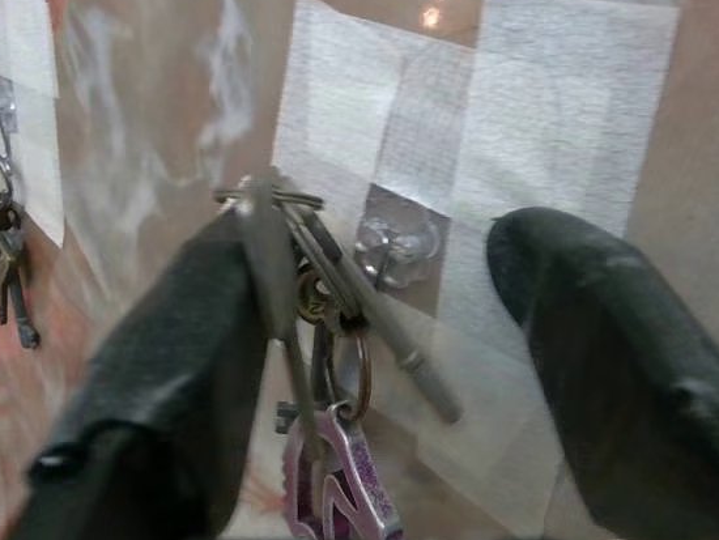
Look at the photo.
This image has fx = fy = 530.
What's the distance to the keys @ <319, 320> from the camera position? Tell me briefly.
The range from the camera to the keys @ <319, 320> is 13.1 cm.
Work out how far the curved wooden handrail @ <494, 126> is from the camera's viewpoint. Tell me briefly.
I don't see any curved wooden handrail in this image.
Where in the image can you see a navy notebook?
I can't spot any navy notebook.
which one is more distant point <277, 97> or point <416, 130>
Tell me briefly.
As for point <277, 97> and point <416, 130>, the farther away is point <277, 97>.
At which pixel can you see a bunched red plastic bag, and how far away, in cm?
This image doesn't seem to have a bunched red plastic bag in it.
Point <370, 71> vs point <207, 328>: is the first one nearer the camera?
No.
